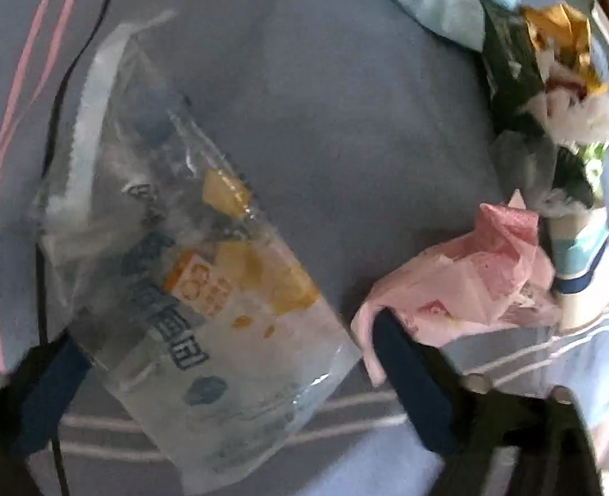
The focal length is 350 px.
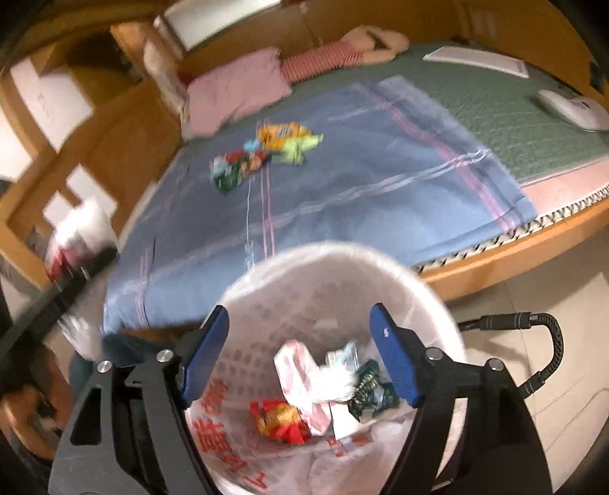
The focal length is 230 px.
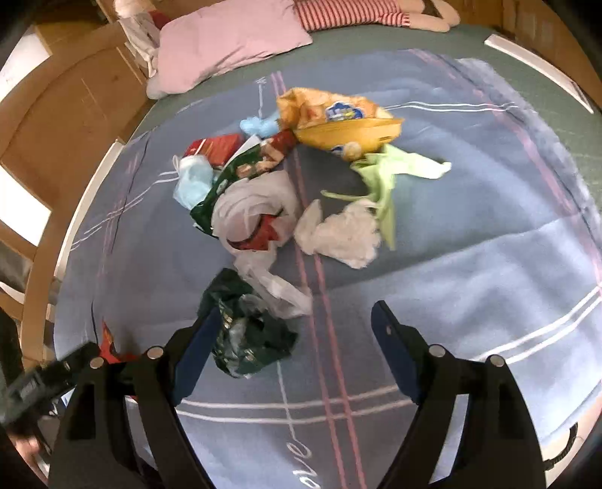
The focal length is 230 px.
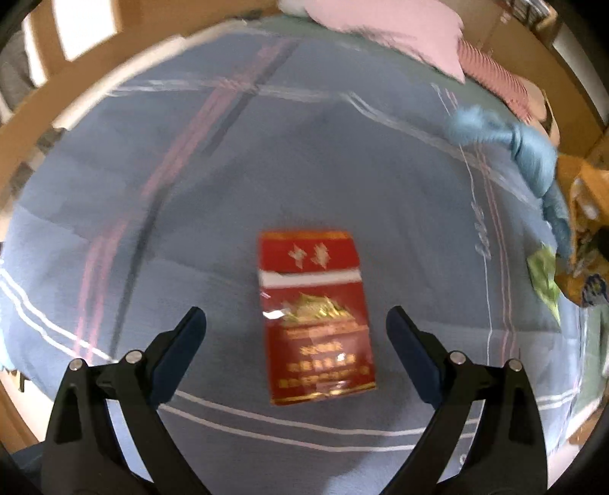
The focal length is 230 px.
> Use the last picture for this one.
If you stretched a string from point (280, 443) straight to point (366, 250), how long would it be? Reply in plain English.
Around 0.143 m.
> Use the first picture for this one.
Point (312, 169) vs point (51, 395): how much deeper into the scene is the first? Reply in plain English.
My estimate is 0.078 m.
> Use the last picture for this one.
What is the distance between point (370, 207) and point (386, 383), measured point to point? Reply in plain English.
They're about 0.131 m apart.
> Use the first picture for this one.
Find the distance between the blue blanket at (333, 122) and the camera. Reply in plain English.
Close to 0.151 m.
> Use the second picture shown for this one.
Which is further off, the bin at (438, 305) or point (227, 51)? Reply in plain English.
Point (227, 51) lies farther out.
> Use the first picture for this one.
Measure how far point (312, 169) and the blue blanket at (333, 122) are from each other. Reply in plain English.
roughly 0.027 m
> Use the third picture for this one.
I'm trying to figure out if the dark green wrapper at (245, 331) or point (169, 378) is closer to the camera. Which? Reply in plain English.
Point (169, 378) is the nearer one.
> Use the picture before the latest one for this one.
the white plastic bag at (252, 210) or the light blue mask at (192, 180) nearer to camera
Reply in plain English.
The white plastic bag is closer.
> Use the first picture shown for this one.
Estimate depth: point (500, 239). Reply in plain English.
0.118 m or so.
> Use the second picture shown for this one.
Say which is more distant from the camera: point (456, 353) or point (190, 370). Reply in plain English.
The more distant is point (456, 353).
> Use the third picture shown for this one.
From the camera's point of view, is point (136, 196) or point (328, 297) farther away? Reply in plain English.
Point (136, 196) is the farther one.
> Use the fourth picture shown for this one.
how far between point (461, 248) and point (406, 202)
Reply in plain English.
0.069 m or so.
